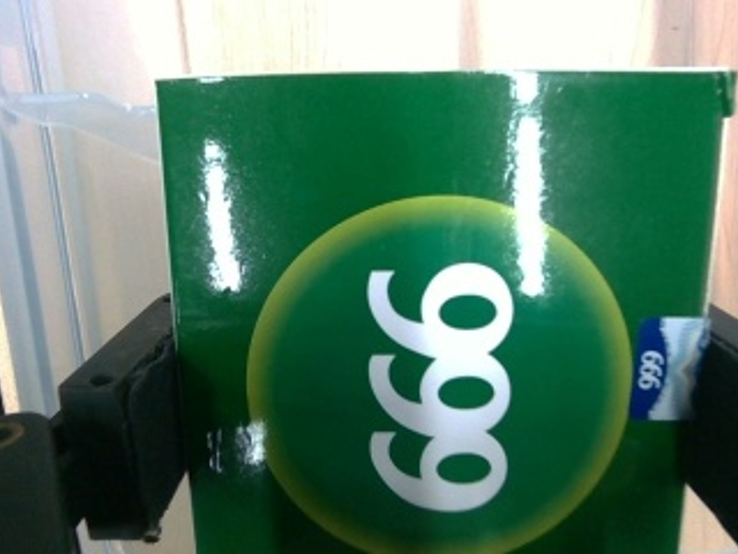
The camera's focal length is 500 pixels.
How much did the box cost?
I can't tell the box's price from the photo.
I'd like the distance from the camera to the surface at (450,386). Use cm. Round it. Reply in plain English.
7 cm or so.
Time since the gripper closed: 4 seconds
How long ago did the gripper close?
The gripper closed 4 seconds ago.
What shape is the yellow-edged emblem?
A circle
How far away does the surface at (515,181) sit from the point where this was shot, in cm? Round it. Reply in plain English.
I'd say 7 cm.
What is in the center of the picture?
A glossy green box
